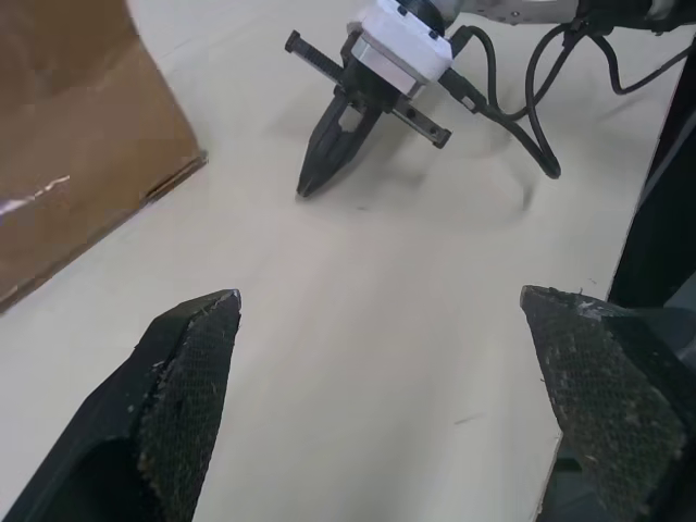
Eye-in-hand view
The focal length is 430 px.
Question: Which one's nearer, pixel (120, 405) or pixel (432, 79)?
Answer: pixel (120, 405)

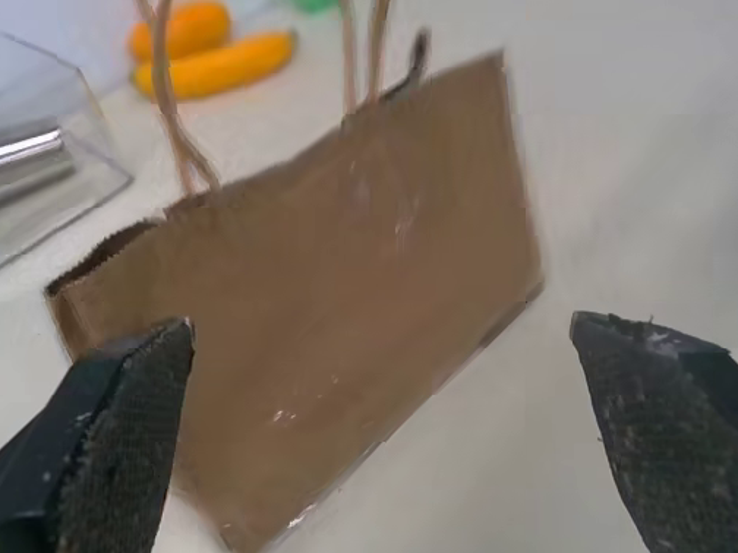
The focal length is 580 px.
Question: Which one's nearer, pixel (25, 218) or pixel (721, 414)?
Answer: pixel (721, 414)

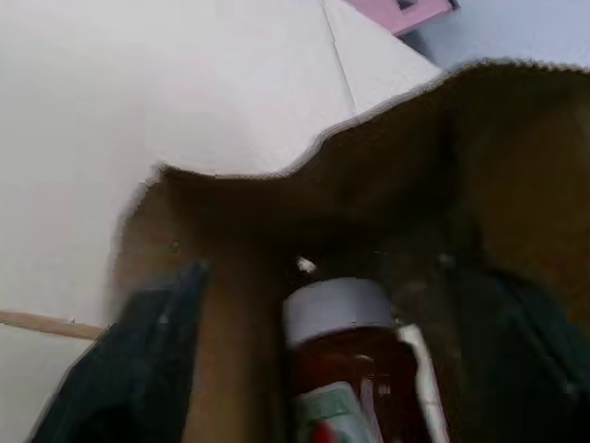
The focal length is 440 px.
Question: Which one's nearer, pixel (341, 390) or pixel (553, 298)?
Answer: pixel (553, 298)

